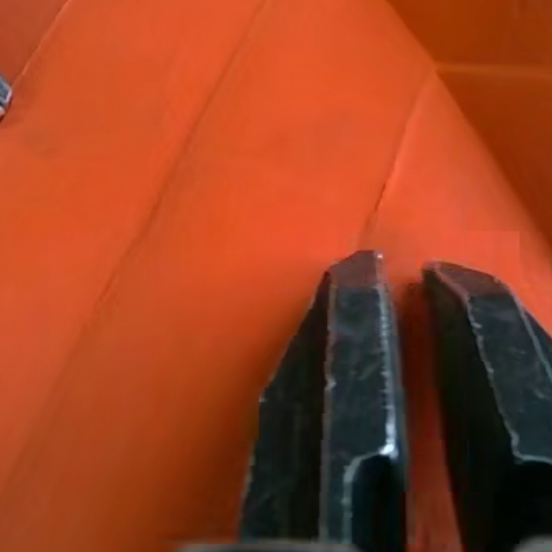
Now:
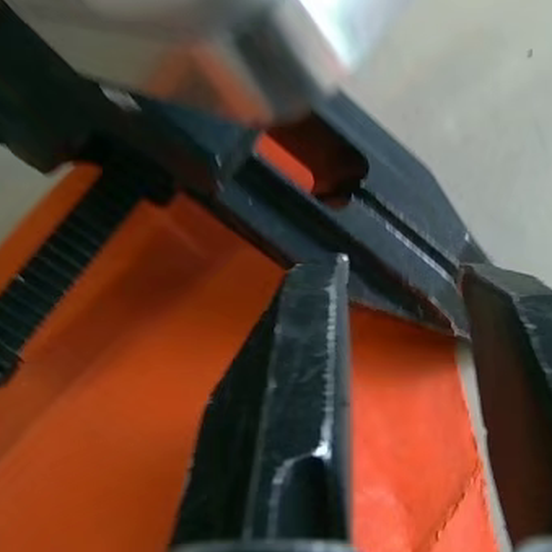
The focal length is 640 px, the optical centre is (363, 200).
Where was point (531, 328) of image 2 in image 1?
on the gripper
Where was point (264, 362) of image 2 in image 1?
on the gripper
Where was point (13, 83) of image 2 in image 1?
out of view
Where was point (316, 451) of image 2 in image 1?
on the gripper
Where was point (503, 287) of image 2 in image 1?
on the gripper
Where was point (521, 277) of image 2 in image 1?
on the gripper
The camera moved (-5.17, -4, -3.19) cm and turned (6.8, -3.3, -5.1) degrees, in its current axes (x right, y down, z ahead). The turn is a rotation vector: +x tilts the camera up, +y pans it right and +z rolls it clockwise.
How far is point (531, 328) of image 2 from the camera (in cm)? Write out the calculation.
Match in image 1: it moves with the camera, so can't triangulate
Depth by eye ≈ 7.4 cm
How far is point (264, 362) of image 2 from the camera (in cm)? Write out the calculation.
Match in image 1: it moves with the camera, so can't triangulate
Depth by eye ≈ 7.0 cm
